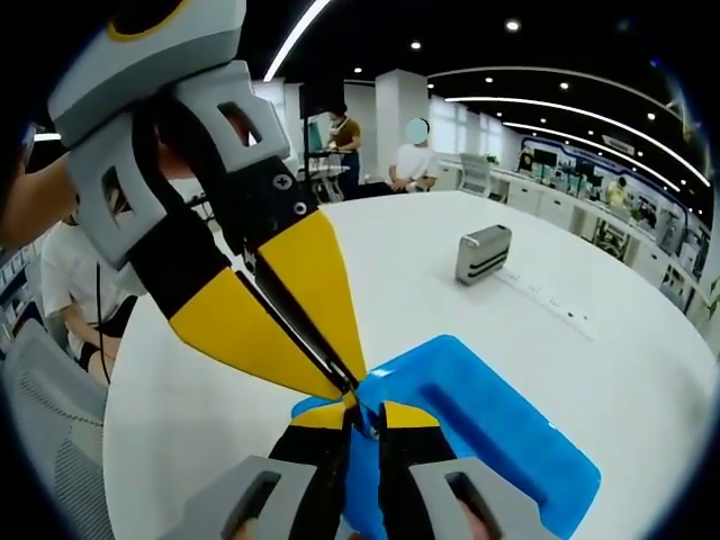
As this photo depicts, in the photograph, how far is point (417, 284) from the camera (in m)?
0.318

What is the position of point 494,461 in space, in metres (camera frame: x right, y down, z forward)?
(0.094, 0.125, 0.115)

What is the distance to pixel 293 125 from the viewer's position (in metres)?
3.337

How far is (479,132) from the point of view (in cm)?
414.2

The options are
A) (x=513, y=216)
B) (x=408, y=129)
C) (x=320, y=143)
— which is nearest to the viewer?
(x=513, y=216)

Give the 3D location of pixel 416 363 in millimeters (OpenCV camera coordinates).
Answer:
(37, 53, 155)

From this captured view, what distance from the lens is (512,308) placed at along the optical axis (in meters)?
0.265

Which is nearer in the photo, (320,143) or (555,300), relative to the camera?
(555,300)

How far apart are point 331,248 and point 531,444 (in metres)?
0.166

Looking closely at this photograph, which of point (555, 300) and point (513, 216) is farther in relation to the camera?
point (513, 216)

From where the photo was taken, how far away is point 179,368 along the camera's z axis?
18.9 cm

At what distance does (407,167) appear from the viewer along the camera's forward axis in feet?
6.051

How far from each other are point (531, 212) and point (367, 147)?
3102 mm

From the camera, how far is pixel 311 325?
6.1 centimetres

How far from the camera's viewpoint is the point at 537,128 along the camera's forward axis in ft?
11.736

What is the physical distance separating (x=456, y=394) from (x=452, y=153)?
17.576 feet

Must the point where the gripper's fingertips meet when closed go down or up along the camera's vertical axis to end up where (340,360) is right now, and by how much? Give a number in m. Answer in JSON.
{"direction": "up", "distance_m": 0.042}

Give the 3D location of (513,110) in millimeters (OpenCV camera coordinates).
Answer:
(3349, -3908, 3364)

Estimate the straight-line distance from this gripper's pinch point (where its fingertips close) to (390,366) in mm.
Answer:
27

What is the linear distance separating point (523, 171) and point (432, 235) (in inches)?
200.69

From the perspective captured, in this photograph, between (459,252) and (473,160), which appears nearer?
(459,252)

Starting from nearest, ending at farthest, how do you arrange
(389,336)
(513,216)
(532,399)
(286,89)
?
1. (532,399)
2. (389,336)
3. (513,216)
4. (286,89)

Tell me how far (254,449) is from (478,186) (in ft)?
9.015

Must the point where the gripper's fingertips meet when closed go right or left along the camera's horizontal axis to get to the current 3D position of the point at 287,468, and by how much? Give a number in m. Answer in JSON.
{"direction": "left", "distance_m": 0.025}

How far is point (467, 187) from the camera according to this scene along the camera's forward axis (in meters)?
2.335

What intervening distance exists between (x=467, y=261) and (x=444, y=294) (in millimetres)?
54

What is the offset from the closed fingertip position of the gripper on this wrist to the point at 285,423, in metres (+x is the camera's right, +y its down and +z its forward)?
(-0.064, 0.045, 0.031)
